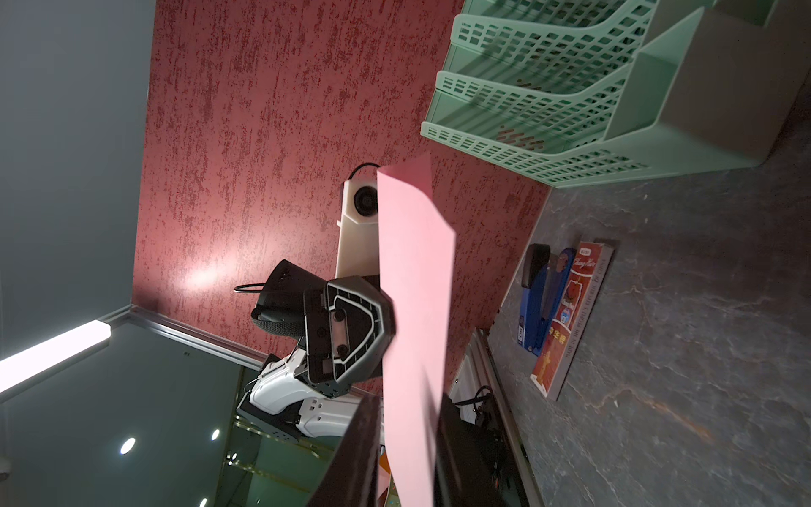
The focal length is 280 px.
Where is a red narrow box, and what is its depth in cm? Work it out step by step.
Location: (570, 317)
Edges: (542, 393), (597, 243)
Span in the image = √((597 - 542)² + (393 - 243)²) = 160 px
Actual span ≈ 19.3 cm
Depth = focal length · actual span / span in the image = 280 · 19.3 / 160 = 33.8 cm
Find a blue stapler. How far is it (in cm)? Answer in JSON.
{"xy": [548, 301], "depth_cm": 41.4}
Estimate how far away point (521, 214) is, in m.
0.671
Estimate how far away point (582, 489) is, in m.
0.287
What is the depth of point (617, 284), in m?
0.323
